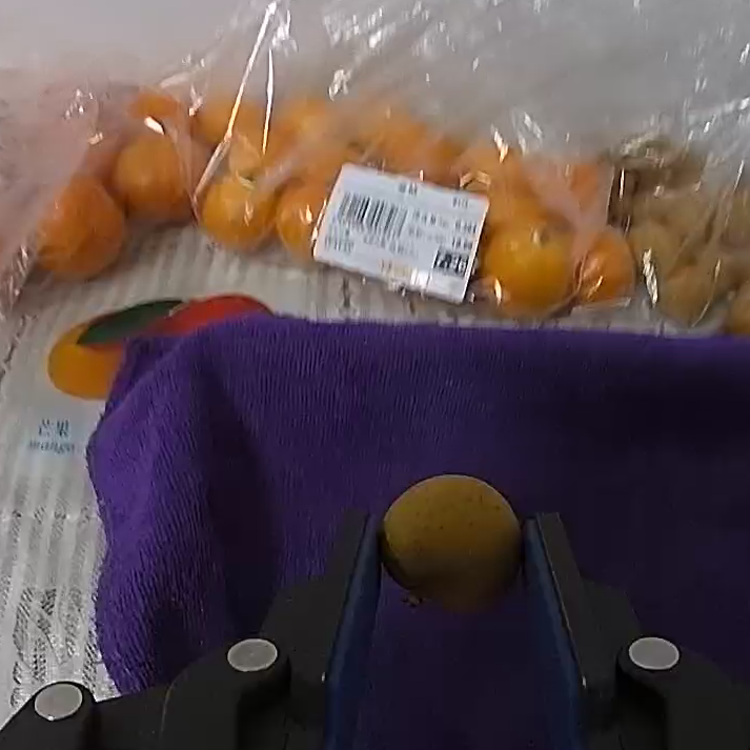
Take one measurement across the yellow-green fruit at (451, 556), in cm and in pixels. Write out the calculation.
Real size ≈ 2.5 cm
Endpoints: (451, 474), (451, 608)
Apparent size = 608 - 474 = 134 px
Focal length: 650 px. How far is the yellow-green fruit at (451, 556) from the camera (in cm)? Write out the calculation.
Distance from the camera = focal length × real size / apparent size = 650 × 2.5 / 134 = 12.1 cm
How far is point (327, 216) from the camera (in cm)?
22.4
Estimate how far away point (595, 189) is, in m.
0.242
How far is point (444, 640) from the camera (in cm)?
15.6
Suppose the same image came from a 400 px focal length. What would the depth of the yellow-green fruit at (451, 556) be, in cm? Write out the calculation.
Distance from the camera = focal length × real size / apparent size = 400 × 2.5 / 134 = 7.5 cm
